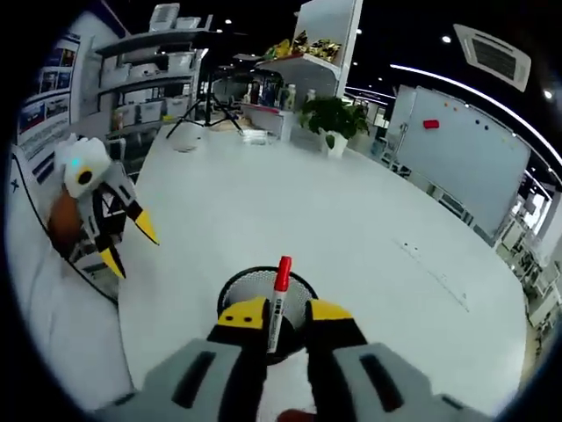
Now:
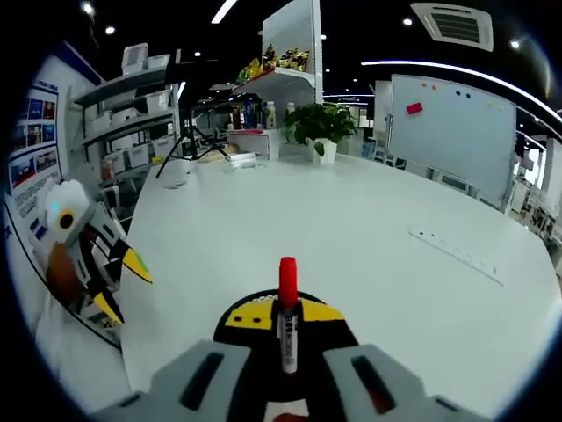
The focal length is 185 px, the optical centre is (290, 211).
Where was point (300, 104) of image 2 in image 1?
[321, 93]
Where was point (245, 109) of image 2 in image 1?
[266, 86]
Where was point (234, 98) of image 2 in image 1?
[256, 71]
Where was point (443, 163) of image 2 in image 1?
[446, 182]
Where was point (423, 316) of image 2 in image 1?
[389, 318]
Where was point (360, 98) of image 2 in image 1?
[381, 97]
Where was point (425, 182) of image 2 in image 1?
[424, 197]
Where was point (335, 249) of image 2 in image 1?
[325, 240]
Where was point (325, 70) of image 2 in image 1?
[353, 63]
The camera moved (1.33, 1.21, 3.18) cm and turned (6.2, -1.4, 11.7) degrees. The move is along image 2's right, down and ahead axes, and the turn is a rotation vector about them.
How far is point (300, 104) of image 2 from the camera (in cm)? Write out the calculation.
Same point in image 1: (321, 93)
Lens distortion: too large to triangulate
Depth by eye: about 108.9 cm
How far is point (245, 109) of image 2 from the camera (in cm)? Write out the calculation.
Same point in image 1: (266, 86)
Lens distortion: too large to triangulate
Depth by eye: about 120.2 cm
